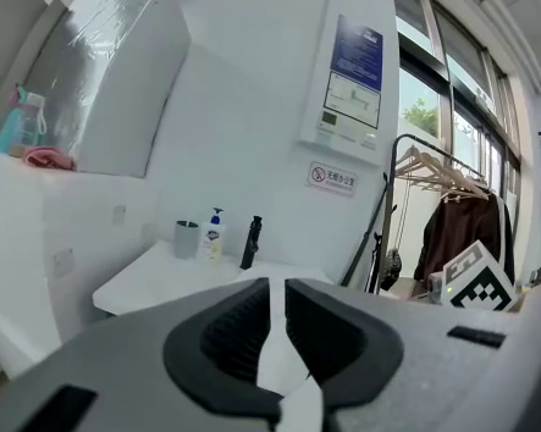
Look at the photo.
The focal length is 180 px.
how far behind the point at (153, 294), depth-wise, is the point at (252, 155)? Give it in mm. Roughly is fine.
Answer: 354 millimetres
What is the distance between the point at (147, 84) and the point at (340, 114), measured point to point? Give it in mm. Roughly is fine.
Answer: 802 millimetres
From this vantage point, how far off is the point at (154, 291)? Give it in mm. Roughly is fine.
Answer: 405 millimetres
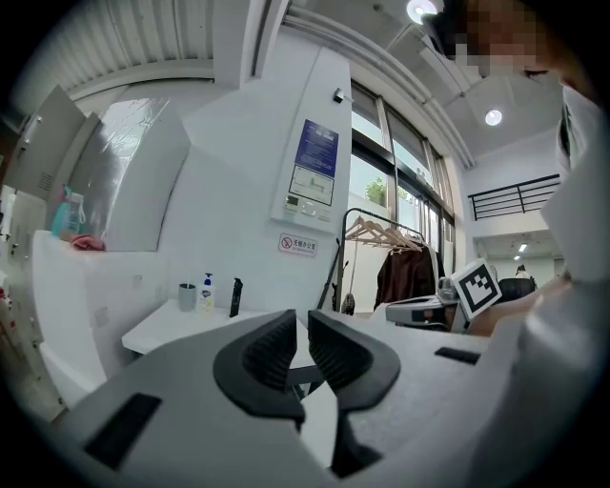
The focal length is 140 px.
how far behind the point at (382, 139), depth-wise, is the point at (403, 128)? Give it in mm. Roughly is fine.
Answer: 438 millimetres
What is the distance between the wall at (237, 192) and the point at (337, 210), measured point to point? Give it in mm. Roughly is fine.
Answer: 659 millimetres
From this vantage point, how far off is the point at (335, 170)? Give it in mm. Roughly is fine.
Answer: 999 millimetres
